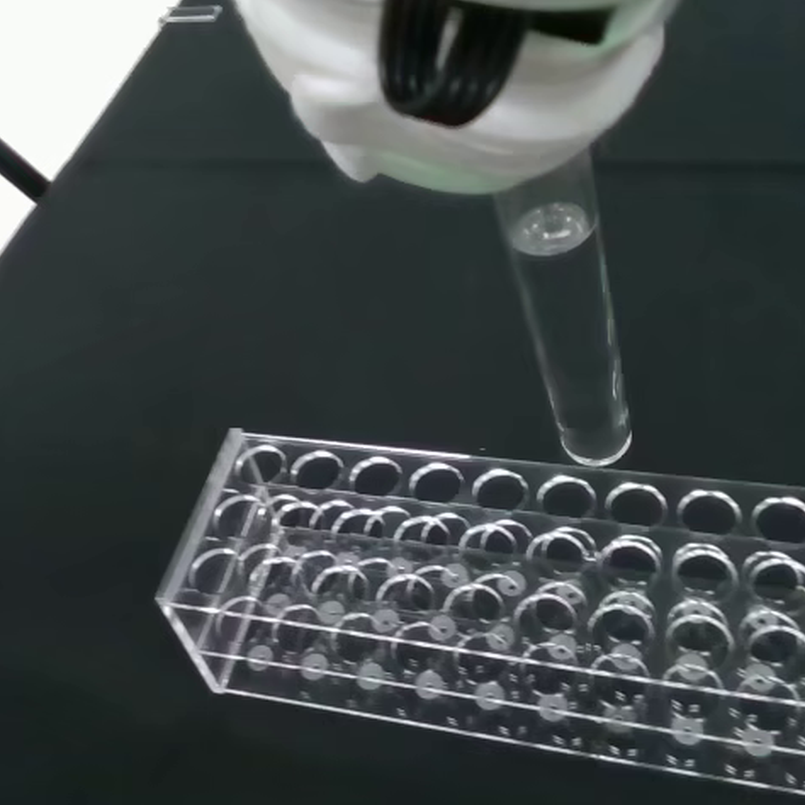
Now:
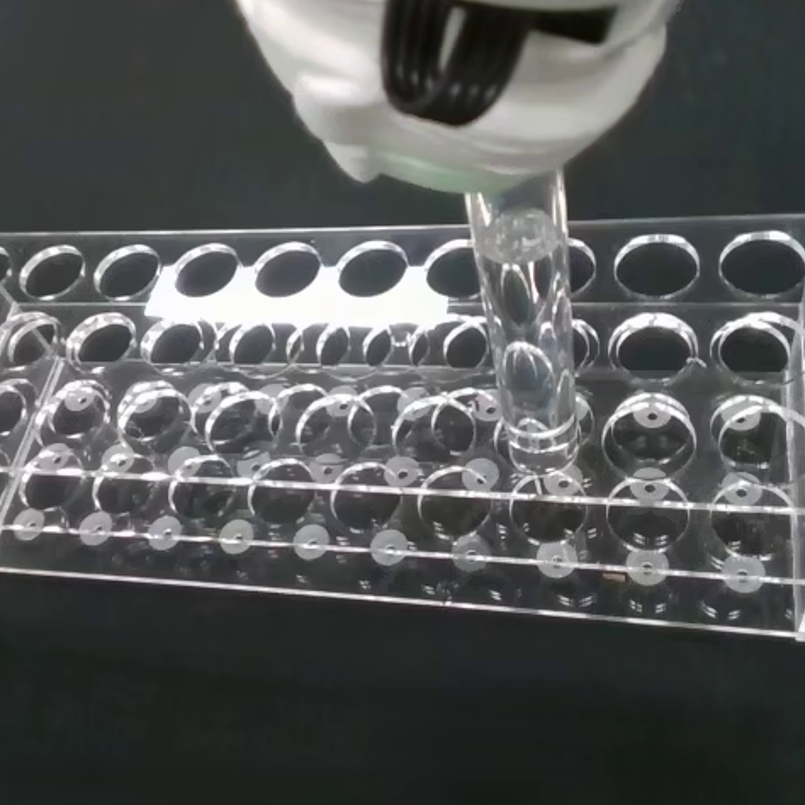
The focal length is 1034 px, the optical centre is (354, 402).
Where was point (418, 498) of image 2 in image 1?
[580, 671]
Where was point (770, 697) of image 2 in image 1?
out of view
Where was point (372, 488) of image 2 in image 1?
[549, 661]
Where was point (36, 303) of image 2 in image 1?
[303, 495]
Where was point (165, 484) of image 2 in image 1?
[370, 637]
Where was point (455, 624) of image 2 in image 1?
[604, 773]
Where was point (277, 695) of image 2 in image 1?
out of view
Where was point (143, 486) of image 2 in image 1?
[352, 637]
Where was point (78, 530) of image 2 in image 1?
[300, 667]
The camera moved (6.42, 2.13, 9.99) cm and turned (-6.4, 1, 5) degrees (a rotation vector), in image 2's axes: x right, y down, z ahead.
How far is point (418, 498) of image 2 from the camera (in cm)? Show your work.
Same point in image 1: (580, 671)
Lens distortion: small
With the camera's turn undone = (580, 671) rotated by (6.4, -1, -5) degrees = (574, 531)
Parallax in x = 574 - 418 = 156 px
Pixels from centre = 574 - 354 = 220 px
Depth = (focal length * move right - pixels from centre * move ahead) / parallax = (1034 * 6.42 - 220 * 9.99) / 156 = (6638.28 - 2197.8) / 156 = 4440.48 / 156 = 28.5 cm
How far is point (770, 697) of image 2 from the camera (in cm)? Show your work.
Same point in image 1: out of view, so can't triangulate
Depth: about 25.9 cm
